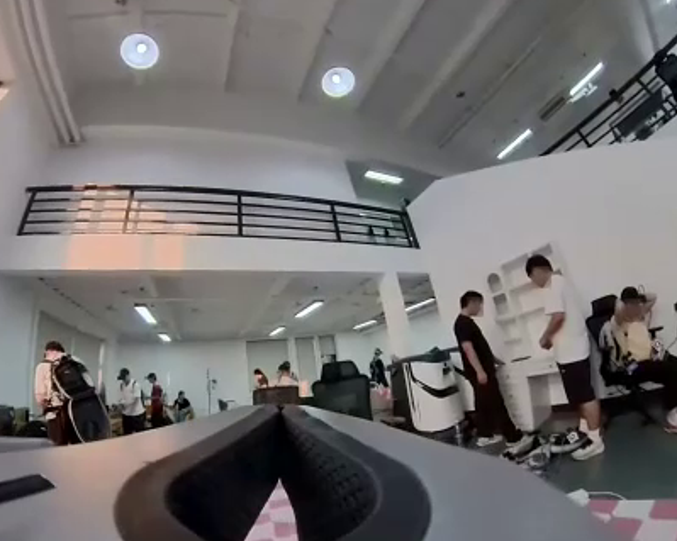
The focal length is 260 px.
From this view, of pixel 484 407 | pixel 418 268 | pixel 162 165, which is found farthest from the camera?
pixel 418 268

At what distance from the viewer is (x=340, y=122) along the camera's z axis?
5.015 metres

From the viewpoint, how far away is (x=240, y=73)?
3.858m

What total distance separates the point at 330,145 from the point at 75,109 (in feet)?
15.466

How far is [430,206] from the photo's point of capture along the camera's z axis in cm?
422.6

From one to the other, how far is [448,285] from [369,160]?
2909mm

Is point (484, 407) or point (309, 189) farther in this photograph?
point (309, 189)

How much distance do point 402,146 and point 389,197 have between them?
1.382 metres

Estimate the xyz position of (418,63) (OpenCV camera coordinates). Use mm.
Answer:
(1768, -4111, 4446)

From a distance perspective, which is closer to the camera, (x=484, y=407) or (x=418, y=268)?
(x=484, y=407)

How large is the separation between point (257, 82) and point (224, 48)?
3.046ft

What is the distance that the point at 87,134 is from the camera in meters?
2.661

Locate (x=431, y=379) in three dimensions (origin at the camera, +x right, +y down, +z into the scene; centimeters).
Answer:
(102.7, 113.9, 263.0)

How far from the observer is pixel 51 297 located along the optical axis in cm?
267.1

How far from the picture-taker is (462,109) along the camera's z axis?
5.448m

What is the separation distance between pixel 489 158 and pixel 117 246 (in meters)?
8.824

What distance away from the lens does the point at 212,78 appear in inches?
144.79

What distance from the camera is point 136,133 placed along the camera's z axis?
306.6 cm

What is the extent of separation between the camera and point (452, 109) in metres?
5.451

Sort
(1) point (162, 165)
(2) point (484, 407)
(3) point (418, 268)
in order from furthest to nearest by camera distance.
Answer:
1. (3) point (418, 268)
2. (1) point (162, 165)
3. (2) point (484, 407)

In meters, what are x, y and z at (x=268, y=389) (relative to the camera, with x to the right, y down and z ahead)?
(-0.666, 1.201, 2.357)

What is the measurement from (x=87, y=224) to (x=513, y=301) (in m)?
5.453

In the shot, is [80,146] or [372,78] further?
[372,78]
